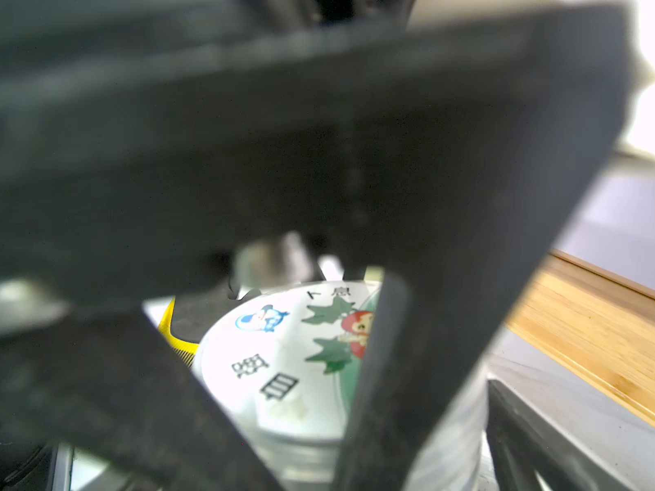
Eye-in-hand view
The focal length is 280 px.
How much distance separates the camera from the point at <543, 297>?
Answer:
27.1 cm
depth from camera for the point at <654, 411>
Answer:
16.4 cm
Find the distance between the point at <490, 22> and the camera.
Answer:
2.6 cm
What is the distance between the camera and the point at <537, 319>?
Answer:
23.9 cm
What distance separates the point at <637, 300> from the camera?
Answer:
28.2 cm
